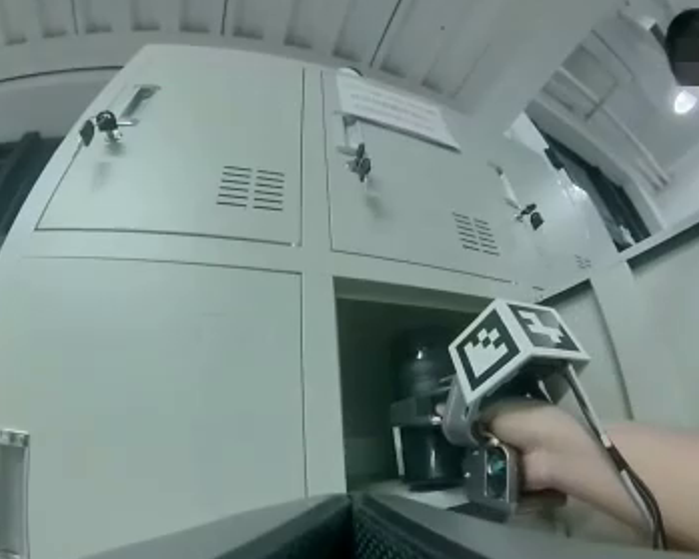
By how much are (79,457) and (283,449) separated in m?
0.155

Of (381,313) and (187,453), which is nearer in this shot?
(187,453)

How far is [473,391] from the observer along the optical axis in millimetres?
217

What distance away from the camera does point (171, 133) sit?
0.341m

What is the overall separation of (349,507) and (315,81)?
24.18 inches

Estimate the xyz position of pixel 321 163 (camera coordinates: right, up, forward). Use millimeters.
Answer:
(-35, 149, 387)

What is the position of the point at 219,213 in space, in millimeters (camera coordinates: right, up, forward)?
(-129, 70, 297)

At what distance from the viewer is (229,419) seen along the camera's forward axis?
0.199 metres

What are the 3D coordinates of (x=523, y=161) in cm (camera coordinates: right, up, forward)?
(40.3, 29.3, 66.2)

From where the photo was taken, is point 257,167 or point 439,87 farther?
point 439,87

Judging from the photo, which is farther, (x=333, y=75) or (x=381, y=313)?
(x=333, y=75)

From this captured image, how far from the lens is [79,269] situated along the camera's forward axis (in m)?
0.220

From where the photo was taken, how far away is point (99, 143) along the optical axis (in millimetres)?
301

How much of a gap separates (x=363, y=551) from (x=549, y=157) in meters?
2.914

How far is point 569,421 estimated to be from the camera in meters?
0.192

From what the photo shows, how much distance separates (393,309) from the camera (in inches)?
14.35

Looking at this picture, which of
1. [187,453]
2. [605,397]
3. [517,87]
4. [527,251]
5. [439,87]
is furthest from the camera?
[439,87]

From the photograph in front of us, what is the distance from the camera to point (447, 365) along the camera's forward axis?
341 millimetres

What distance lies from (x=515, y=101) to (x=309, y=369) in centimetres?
186.2

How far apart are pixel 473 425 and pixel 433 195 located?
0.325 meters

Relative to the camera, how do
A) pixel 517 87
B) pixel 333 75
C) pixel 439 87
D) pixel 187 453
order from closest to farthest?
1. pixel 187 453
2. pixel 333 75
3. pixel 517 87
4. pixel 439 87

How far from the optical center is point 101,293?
0.216m

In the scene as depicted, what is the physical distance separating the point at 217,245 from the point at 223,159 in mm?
127
